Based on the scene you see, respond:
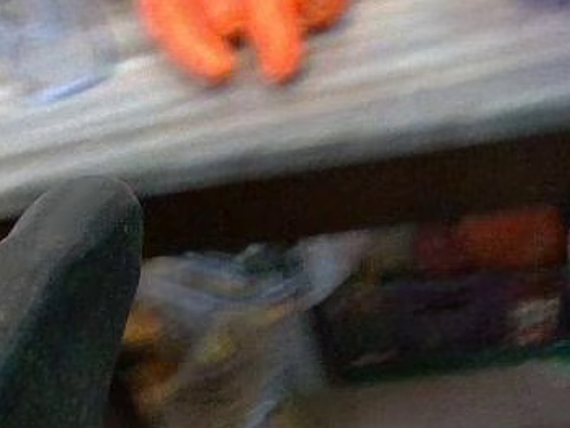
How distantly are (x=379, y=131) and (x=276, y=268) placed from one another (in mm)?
602

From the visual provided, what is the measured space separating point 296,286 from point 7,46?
60.4cm

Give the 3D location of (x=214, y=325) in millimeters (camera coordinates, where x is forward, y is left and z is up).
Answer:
(900, 93, -150)

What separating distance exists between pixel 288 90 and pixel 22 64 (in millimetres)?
203

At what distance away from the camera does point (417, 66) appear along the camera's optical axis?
0.412 metres

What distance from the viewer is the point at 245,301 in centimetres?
89.4

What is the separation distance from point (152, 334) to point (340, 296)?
0.291 m

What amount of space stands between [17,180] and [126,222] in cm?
33.8

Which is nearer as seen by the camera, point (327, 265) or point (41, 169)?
point (41, 169)

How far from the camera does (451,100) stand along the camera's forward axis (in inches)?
14.39

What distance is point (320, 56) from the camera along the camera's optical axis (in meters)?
0.458

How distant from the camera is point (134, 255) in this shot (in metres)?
0.099

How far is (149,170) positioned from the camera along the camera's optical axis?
0.376 metres

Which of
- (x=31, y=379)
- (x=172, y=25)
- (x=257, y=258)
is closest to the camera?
(x=31, y=379)

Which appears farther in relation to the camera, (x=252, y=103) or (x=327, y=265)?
(x=327, y=265)

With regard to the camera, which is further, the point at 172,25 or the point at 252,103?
the point at 172,25

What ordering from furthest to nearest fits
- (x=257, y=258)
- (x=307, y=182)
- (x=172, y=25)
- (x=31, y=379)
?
(x=257, y=258) > (x=172, y=25) > (x=307, y=182) > (x=31, y=379)

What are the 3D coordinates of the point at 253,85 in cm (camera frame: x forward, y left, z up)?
(43.9, 2.0, 8.6)

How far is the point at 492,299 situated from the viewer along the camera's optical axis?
1.035 meters

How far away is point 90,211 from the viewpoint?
87mm

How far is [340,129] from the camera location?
364 mm

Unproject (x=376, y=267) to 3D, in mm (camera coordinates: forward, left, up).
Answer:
(1029, -143, -83)

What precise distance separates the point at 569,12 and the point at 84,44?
35.4 centimetres
